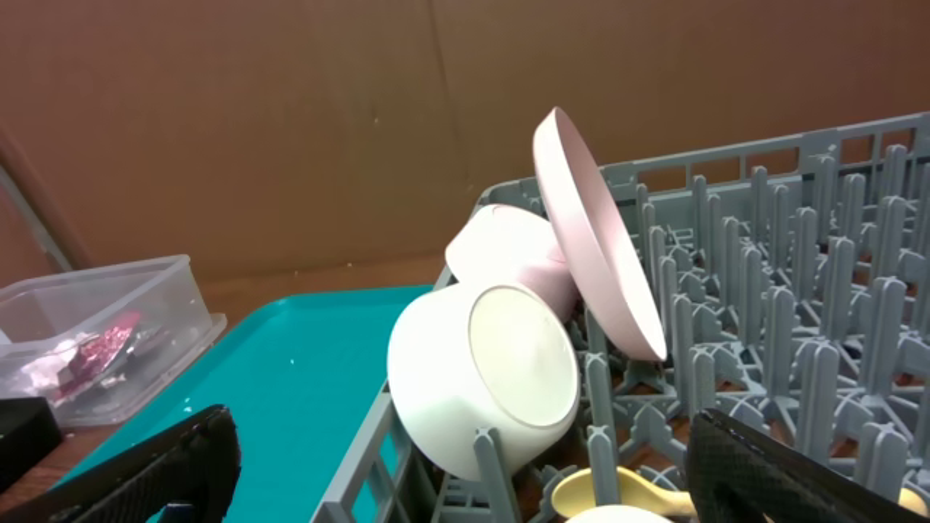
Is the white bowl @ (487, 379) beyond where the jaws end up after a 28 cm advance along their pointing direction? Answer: No.
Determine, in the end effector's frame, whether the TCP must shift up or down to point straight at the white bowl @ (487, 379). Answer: The gripper should go down.
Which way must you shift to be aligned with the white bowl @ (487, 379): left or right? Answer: From what I can see, right.
